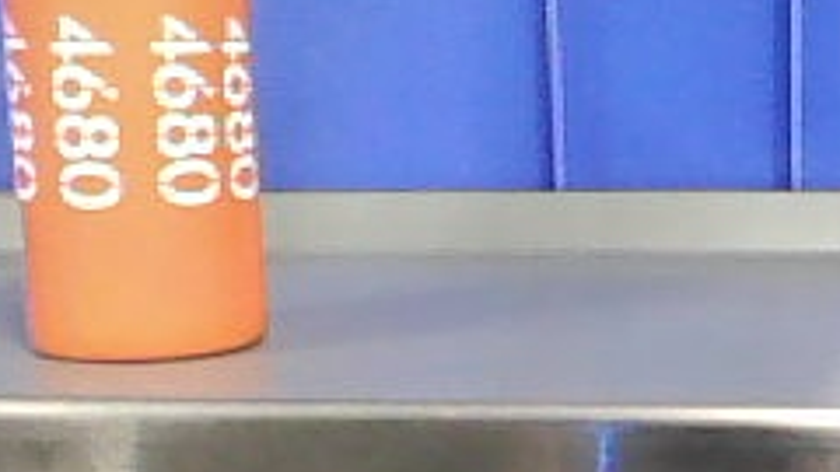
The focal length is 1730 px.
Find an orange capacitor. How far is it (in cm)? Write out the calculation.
Location: (131, 145)
Opposite edges: (14, 151), (255, 137)
Span in the image = √((255 - 14)² + (151 - 137)²) = 241 px
True span ≈ 4.5 cm
Depth = focal length × true span / span in the image = 1730 × 4.5 / 241 = 32.3 cm
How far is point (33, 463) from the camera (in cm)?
23.1
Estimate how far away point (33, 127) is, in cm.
33.1
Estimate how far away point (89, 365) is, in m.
0.346
